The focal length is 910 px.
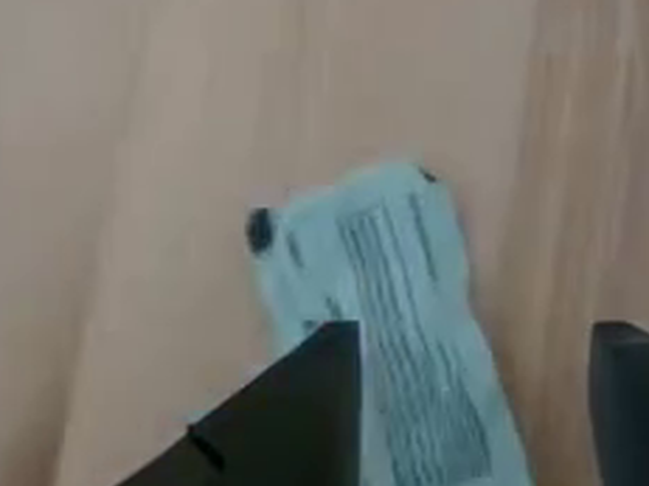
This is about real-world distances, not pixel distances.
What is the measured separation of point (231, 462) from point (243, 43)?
0.096 metres

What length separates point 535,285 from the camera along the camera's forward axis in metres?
0.126

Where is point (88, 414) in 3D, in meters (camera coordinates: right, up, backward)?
(-0.037, -0.027, -0.149)

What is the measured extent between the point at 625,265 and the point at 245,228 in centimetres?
5.8

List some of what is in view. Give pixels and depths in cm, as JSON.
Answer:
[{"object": "Stevia packet", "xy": [400, 358], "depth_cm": 13.1}]

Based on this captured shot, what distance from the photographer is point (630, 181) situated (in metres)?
0.124

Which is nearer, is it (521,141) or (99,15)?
(521,141)

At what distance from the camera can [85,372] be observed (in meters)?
0.151

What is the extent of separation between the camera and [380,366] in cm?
13.2

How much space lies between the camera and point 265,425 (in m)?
0.077

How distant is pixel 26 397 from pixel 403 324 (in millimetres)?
65

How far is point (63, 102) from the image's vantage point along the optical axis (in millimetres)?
164

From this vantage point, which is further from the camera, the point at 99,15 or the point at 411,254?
the point at 99,15

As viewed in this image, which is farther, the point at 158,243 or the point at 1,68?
the point at 1,68

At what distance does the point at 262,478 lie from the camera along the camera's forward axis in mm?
69

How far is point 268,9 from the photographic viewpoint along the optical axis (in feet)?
0.500

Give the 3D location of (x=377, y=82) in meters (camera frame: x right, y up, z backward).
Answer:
(0.009, 0.025, -0.142)
